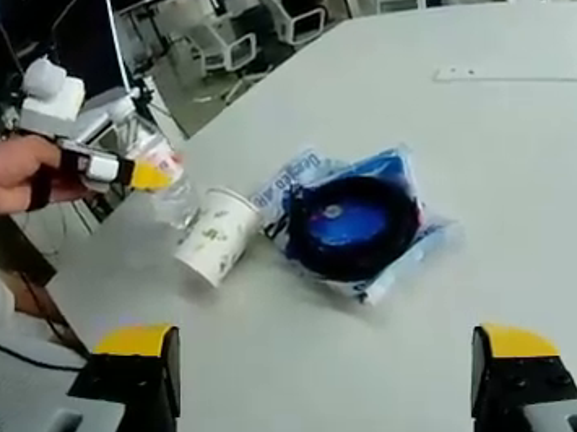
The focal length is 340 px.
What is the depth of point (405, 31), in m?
0.805
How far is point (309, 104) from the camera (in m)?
0.590
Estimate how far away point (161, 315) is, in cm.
29.4
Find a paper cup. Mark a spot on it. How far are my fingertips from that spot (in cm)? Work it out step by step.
Where the fingertips would meet: pixel (345, 317), depth ≈ 12.8 cm
Paper cup: pixel (226, 223), depth ≈ 30.0 cm
Forward = object depth − fingertip depth = 30.0 − 12.8 = 17.2 cm
Right of the fingertips ≈ -9.2 cm
Down from the fingertips ≈ -1.4 cm
Straight-line distance = √(forward² + right² + down²) = √(17.2² + (-9.2)² + (-1.4)²) = 19.6 cm
